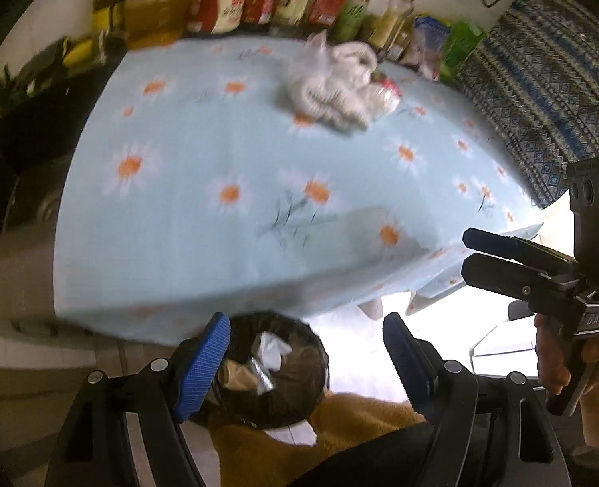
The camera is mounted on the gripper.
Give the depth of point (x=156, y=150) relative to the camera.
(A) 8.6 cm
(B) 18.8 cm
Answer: (B)
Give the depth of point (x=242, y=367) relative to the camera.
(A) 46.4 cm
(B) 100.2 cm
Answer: (A)
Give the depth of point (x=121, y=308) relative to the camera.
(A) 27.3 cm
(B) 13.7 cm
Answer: (B)
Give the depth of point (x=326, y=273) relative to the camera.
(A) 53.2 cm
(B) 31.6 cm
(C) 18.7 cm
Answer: (C)
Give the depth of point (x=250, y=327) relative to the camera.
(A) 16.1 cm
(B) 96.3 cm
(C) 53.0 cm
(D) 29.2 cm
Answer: (C)
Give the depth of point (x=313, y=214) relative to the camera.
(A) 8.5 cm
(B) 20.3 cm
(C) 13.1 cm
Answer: (B)
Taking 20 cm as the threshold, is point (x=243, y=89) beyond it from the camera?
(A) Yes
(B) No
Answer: (A)
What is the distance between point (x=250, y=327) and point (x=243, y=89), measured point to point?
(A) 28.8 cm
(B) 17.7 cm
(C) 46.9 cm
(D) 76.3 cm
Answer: (C)
